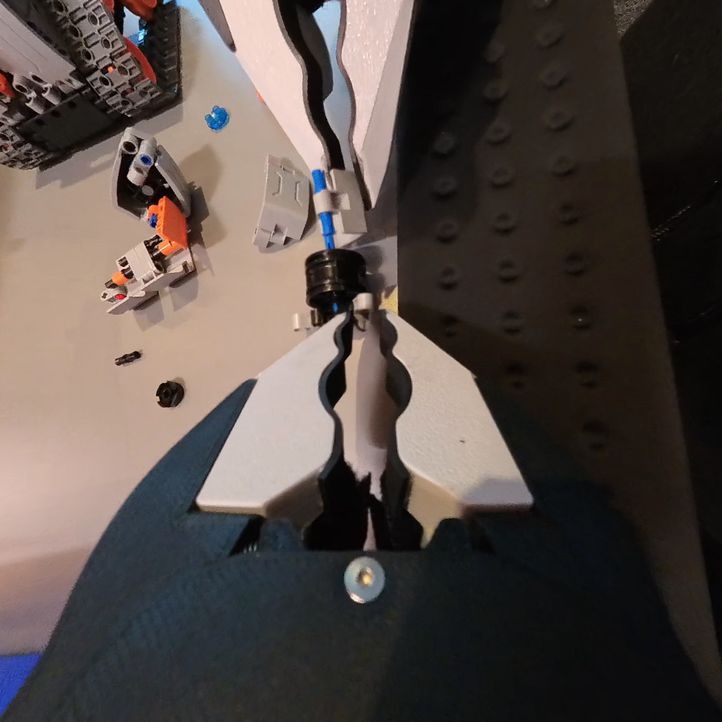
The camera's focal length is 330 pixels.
Question: Find the distance between pixel x=196, y=440 and the camera. Reply in plain English.
Answer: Looks like 7.8 centimetres.

Question: I'd like to know the distance between pixel x=19, y=165 and pixel x=320, y=78. Reply in plain English.
Answer: 30.1 centimetres

Question: Measured from the camera, is pixel x=165, y=472 farther than pixel x=594, y=334? Write 1 for yes and 0 for no.
Answer: 0

